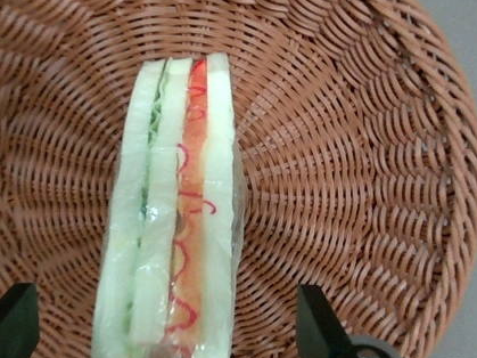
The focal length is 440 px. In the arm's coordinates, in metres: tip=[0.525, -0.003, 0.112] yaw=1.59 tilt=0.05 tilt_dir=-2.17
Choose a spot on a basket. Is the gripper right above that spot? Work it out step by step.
Basket: at (358, 121)
Going straight down, the gripper lands at: (170, 291)
Offset right in the image ≈ 0.096 m
Offset up in the image ≈ 0.055 m
Image right, in the arm's axes = (cos(yaw), sin(yaw)) = (cos(1.59), sin(1.59)) = (-0.019, 1.000)
Image up, in the arm's axes = (-sin(yaw), cos(yaw)) = (-1.000, -0.019)
Move = offset right × image right + offset up × image up = 0.096 × (-0.019, 1.000) + 0.055 × (-1.000, -0.019) = (-0.057, 0.095) m
New position = tip + move = (0.525, -0.003) + (-0.057, 0.095) = (0.468, 0.092) m
Length of the move = √((-0.057)² + 0.095²) = 0.111 m
Lined up (within 0.02 m)? 0.111 ≥ 0.02, so no
